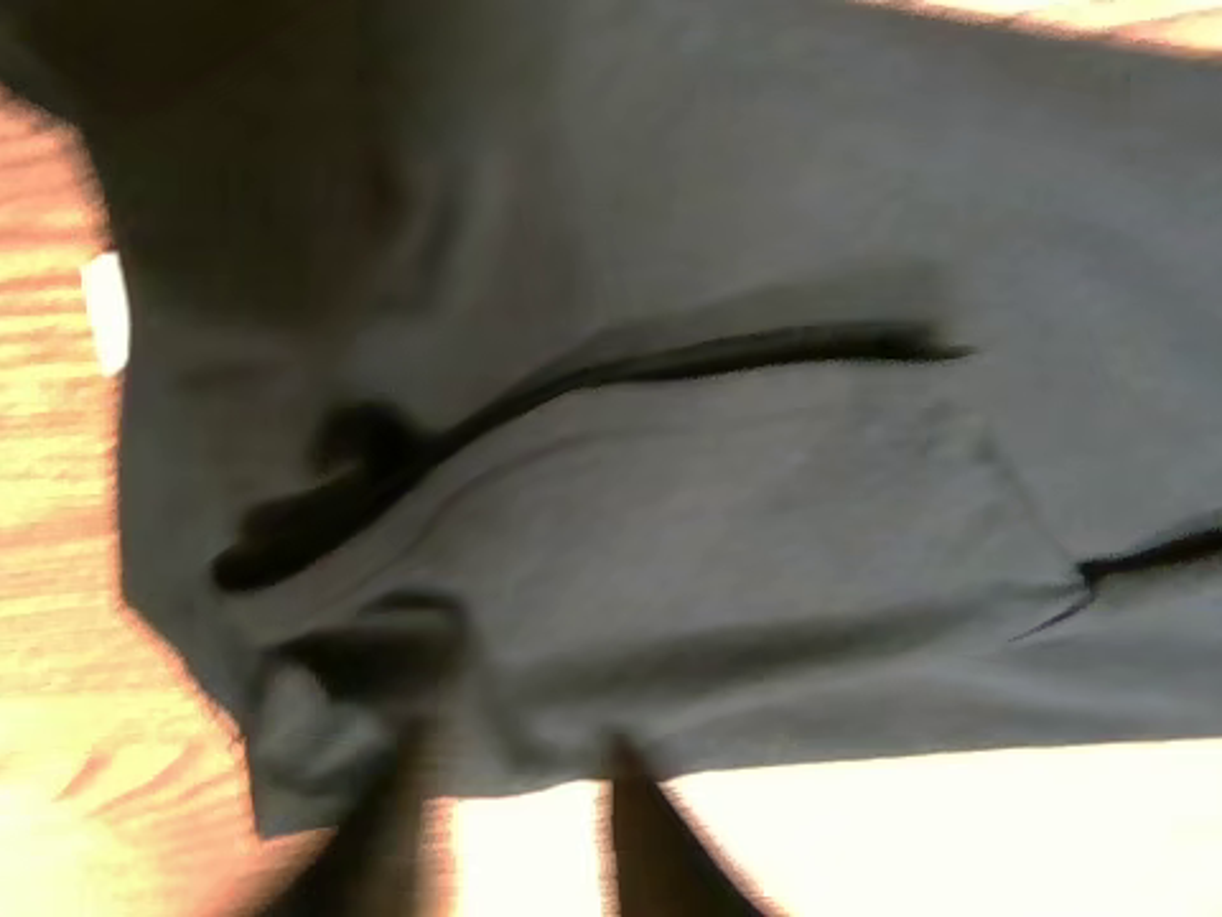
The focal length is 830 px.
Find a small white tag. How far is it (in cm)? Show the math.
Location: (103, 276)
Edge pixels: (98, 257), (119, 370)
Apparent span = sqrt((119 - 98)**2 + (370 - 257)**2) = 115 px
Real span ~ 2.5 cm
Depth = focal length * real span / apparent span = 830 * 2.5 / 115 = 18.0 cm
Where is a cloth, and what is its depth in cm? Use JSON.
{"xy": [731, 340], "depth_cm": 18.0}
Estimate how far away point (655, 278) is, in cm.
17.0
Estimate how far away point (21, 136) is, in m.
0.15
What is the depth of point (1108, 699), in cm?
26.4
